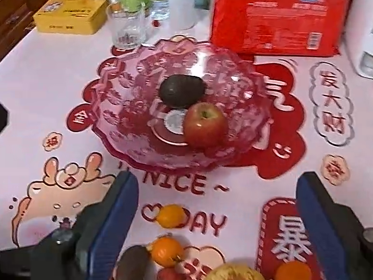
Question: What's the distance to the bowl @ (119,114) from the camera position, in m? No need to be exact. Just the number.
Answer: 0.45

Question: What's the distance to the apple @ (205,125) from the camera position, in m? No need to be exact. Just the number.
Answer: 0.41

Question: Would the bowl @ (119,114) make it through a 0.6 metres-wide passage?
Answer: Yep

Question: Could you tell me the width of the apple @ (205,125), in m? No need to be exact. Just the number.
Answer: 0.06

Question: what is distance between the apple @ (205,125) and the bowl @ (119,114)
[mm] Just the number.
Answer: 143

